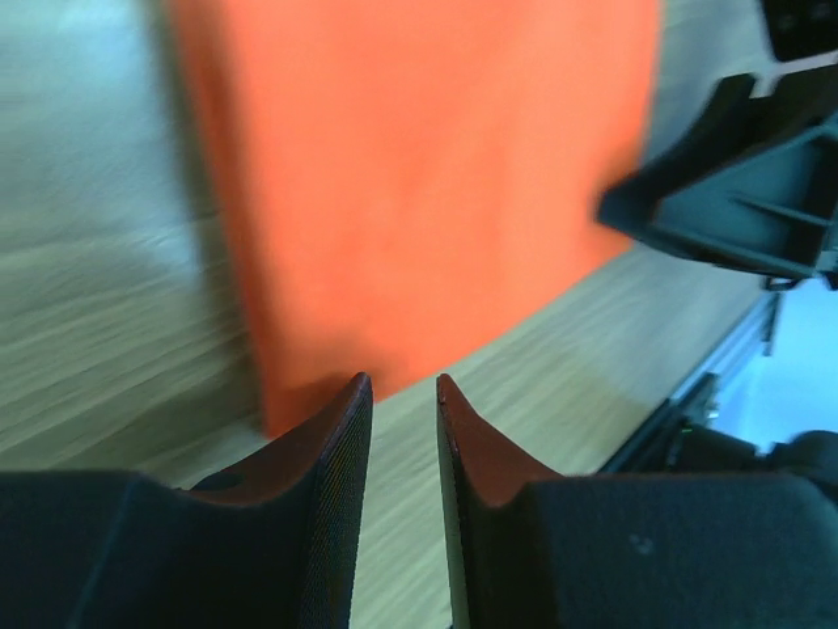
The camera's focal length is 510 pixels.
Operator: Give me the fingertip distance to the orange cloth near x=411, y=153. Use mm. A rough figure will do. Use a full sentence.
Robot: The gap from the gripper tips to the orange cloth is around 69 millimeters.
